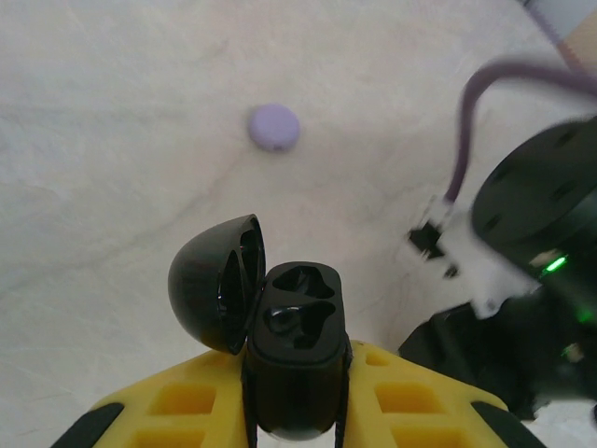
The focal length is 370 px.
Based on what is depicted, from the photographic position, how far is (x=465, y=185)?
40.8cm

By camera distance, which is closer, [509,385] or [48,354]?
[509,385]

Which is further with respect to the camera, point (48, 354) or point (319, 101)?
point (319, 101)

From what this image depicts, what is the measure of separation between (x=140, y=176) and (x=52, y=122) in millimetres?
89

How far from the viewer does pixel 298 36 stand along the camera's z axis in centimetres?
44.6

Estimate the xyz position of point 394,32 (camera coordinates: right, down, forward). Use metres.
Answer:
(0.140, -0.269, 0.506)

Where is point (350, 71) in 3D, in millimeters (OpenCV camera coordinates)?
(69, -186, 442)

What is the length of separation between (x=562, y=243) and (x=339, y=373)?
3.64 inches

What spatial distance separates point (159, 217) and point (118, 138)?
85 mm

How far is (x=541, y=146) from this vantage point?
0.452 feet

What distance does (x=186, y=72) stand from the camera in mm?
372

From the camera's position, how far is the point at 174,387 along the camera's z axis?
0.215 ft

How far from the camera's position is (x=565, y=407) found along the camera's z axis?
0.317m

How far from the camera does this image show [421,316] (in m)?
0.319

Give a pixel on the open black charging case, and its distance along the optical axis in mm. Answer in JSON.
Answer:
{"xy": [297, 322], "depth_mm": 80}

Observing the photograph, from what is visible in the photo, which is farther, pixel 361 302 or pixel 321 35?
pixel 321 35

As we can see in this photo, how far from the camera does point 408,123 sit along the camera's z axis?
1.403 feet

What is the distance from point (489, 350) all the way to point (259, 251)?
0.166 metres
